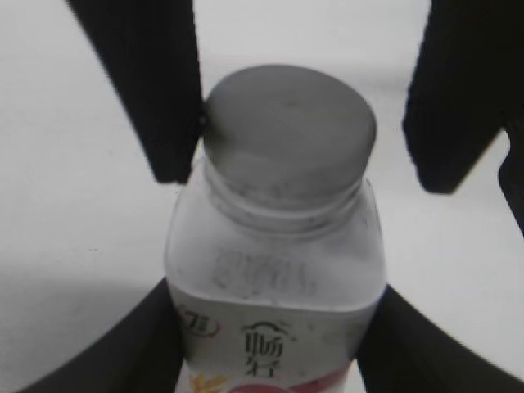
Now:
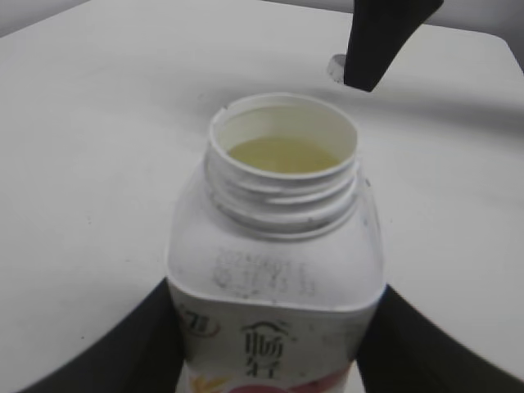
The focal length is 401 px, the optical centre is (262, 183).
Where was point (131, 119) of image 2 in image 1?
[40, 105]
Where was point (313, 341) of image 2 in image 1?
moved
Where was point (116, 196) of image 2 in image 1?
[28, 187]
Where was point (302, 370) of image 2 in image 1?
moved
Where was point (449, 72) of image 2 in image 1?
[371, 20]
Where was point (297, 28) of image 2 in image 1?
out of view
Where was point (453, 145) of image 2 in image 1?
[377, 91]
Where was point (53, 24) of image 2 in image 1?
out of view
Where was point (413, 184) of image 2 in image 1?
hidden
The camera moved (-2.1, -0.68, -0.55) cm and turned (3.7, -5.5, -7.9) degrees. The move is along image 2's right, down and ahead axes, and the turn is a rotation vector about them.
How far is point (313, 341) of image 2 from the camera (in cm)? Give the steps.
In image 1: it moved, so can't triangulate
Depth by eye ≈ 9.2 cm
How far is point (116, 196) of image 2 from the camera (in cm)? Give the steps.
In image 1: (28, 187)
Lens distortion: small
Corrected for the turn = (28, 187) rotated by (-3.7, 5.5, 7.9) degrees = (77, 184)
Disparity in x = 77 − 116 = -39 px
Pixels from centre = 77 − 262 = -185 px
Depth = (focal length × move right − pixels from centre × move ahead) ÷ disparity = (401 × (-2.1) − (-185) × (-0.55)) ÷ (-39) = (-842.1 − 101.75) ÷ (-39) = -943.85 ÷ (-39) = 24.2 cm
